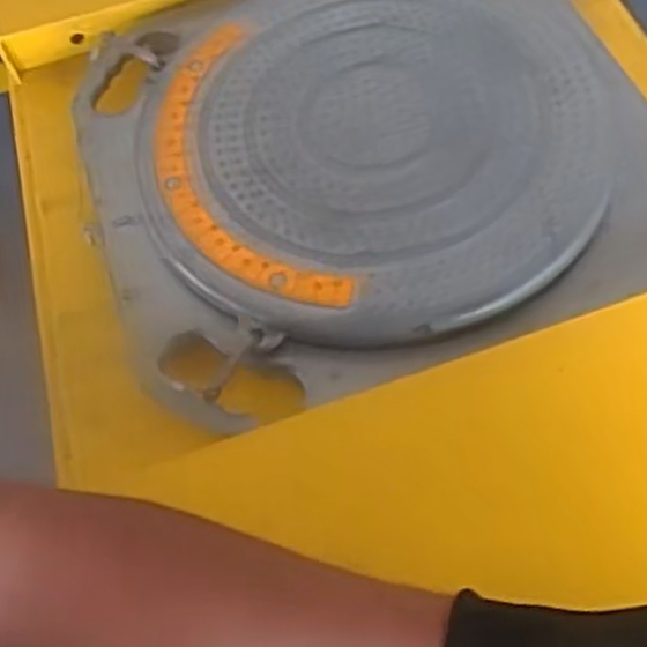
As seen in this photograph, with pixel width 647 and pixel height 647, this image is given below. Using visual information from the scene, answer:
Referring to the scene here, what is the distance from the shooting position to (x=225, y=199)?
0.617 meters

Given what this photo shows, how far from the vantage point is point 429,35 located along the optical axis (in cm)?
66.0

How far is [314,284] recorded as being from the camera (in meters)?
0.576

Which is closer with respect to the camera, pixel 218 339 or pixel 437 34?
pixel 218 339

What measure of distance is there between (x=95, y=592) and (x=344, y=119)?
0.349 meters

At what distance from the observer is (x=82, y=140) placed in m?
0.682

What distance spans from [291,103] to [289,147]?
0.141ft

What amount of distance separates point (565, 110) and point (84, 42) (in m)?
0.398

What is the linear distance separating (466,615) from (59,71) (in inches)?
21.99

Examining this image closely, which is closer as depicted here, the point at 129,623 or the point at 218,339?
the point at 129,623

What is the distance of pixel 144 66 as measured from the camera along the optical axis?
719 mm

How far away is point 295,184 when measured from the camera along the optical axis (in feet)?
2.016

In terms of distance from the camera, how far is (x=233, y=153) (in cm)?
63.3

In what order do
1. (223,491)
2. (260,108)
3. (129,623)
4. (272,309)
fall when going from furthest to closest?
1. (260,108)
2. (272,309)
3. (223,491)
4. (129,623)

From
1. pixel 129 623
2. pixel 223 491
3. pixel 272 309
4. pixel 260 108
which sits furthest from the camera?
pixel 260 108

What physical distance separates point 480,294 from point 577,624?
8.25 inches

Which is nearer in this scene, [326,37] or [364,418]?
[364,418]

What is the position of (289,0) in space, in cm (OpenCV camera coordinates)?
(-2.7, -25.2, 69.3)

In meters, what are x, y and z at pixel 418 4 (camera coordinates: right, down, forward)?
(0.073, -0.244, 0.675)

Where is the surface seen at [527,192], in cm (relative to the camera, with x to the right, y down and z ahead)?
(13.3, -8.5, 58.7)

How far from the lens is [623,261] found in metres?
0.571

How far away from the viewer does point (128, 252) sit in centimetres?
63.4

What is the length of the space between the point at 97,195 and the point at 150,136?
0.184 ft
